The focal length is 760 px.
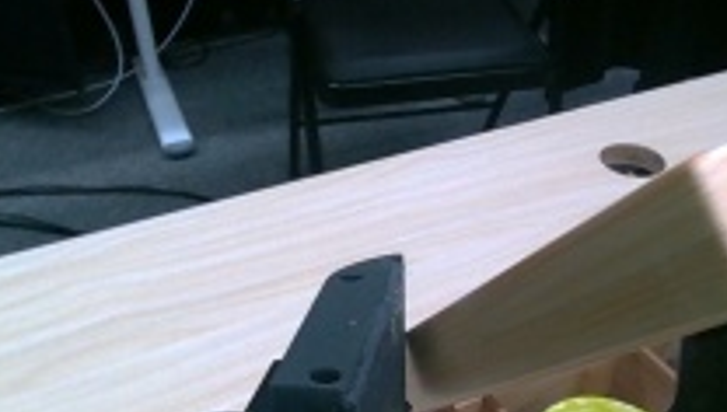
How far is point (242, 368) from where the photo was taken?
0.39 metres

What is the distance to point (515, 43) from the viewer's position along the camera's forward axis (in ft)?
4.16

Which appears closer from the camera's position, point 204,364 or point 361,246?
point 204,364

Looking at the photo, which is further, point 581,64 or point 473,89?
point 581,64

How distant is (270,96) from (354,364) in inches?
80.10

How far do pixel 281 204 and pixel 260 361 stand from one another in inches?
5.64

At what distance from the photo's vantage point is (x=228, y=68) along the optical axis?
87.60 inches

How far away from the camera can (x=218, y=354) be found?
400 mm

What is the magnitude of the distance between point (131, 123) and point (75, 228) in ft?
1.43

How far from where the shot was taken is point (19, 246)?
5.082 ft

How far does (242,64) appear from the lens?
2.24 meters

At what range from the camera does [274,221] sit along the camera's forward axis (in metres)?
0.50

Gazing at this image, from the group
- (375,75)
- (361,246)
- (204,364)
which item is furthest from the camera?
(375,75)

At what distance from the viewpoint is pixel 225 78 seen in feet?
7.12

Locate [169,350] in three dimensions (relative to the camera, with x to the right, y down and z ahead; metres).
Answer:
(-0.098, 0.075, 0.403)

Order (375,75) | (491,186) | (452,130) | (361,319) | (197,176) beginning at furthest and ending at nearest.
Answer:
1. (452,130)
2. (197,176)
3. (375,75)
4. (491,186)
5. (361,319)

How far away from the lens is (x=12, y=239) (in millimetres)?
1564

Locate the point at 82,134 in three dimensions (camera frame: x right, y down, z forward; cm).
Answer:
(-64.2, -16.0, 191.4)

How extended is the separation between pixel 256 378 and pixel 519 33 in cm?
104.9

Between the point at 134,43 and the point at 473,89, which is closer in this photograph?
the point at 473,89

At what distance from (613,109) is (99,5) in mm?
1703

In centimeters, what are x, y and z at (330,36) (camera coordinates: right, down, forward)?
(-4.7, -27.3, 129.3)

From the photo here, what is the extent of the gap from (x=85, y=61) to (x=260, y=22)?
0.55m
